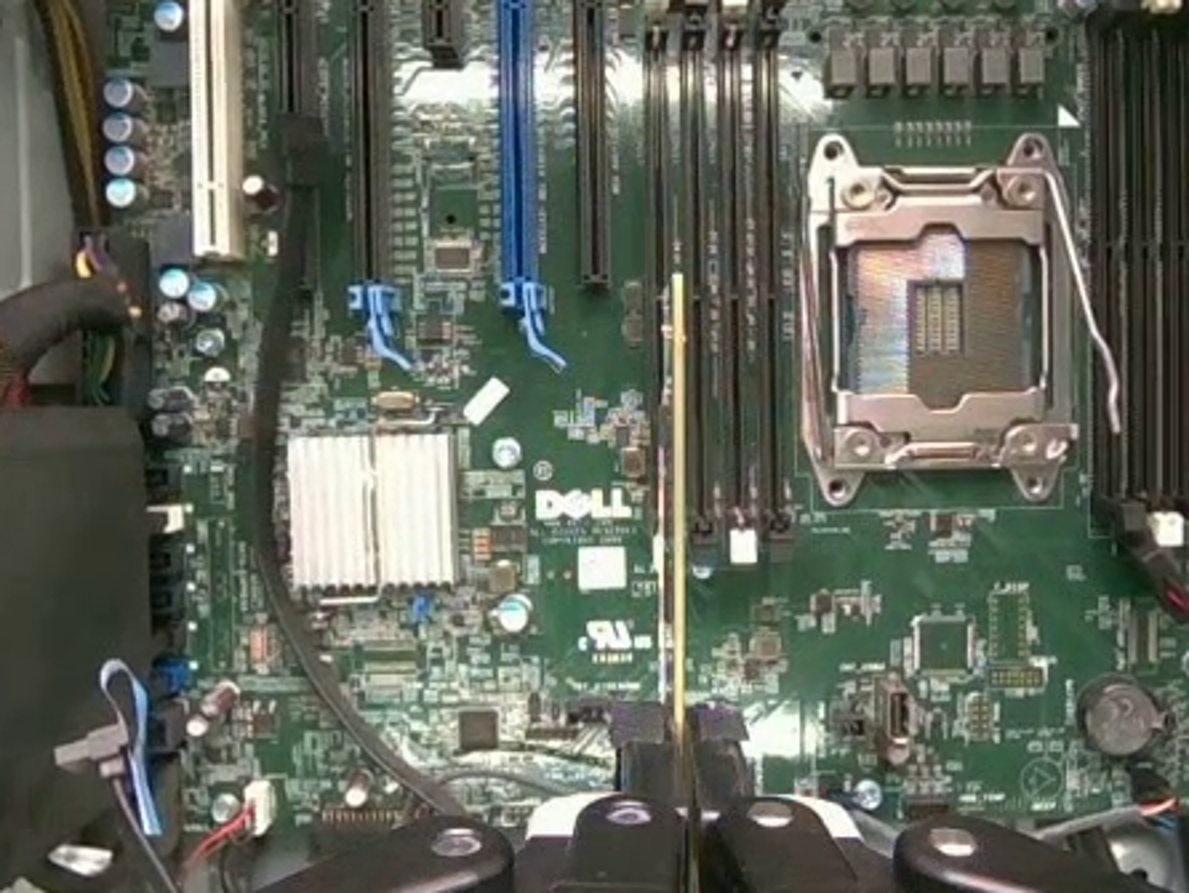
Q1. Please state whether the heatsink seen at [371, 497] is down or up from the shared motherboard seen at [774, 302] in the image frame.
A1. Down.

Q2. Using the shared motherboard seen at [774, 302] as the anchor, say whether the heatsink is right or left of it in the image.
A2. Left.

Q3. Quick check: is the heatsink narrow enough for fingers that open to 100 millimetres? Answer yes or no.
A3. Yes.

